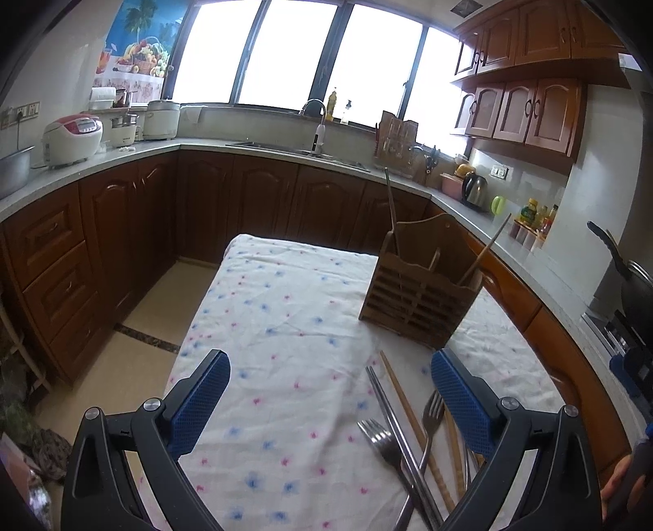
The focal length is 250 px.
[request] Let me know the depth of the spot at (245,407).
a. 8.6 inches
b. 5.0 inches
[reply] a
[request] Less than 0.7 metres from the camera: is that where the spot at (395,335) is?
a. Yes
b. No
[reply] a
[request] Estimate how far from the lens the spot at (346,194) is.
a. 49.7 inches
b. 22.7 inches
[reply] a
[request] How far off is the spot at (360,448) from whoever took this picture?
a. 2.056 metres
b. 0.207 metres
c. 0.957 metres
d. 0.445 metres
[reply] b
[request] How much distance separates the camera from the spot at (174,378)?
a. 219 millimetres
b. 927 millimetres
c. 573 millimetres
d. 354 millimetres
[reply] a
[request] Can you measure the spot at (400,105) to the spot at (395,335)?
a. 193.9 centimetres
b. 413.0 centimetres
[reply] a
